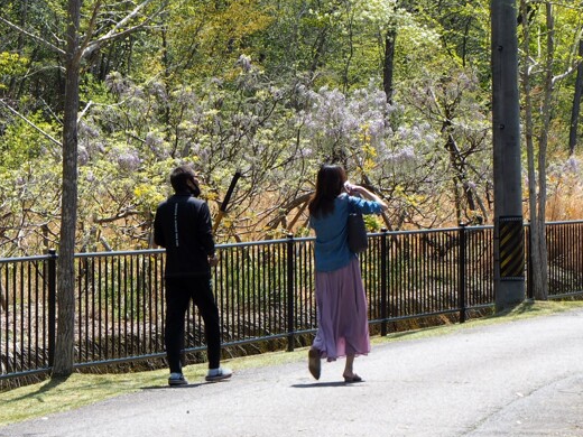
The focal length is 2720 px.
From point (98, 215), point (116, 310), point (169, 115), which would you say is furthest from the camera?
point (169, 115)

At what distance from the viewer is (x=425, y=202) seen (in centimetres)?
5227

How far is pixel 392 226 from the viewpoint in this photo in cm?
4882

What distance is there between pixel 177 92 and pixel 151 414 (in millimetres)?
23845

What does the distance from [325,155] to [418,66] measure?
25.5 m

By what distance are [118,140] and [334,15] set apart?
95.4 feet

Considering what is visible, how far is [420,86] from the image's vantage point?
194 ft

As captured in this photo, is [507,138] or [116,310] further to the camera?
[507,138]

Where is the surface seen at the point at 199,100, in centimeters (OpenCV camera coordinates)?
(-159, -203, 4679)

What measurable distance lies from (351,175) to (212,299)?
24.1 meters

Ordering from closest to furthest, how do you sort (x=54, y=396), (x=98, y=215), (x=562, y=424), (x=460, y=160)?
(x=562, y=424), (x=54, y=396), (x=98, y=215), (x=460, y=160)

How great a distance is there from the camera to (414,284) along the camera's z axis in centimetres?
3939

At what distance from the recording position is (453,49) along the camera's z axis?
75.2m

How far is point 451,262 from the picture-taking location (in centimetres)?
4188

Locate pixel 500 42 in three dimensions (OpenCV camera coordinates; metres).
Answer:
(3.30, -2.79, 42.89)

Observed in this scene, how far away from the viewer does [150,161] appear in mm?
43136

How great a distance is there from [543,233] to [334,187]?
24.7 metres

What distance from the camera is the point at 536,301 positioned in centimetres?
4598

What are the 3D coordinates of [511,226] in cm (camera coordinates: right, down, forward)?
(344, 13, 4246)

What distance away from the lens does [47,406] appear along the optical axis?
77.7 feet

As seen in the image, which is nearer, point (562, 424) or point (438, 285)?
point (562, 424)

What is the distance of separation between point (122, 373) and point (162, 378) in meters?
2.60

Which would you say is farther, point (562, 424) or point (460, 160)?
point (460, 160)
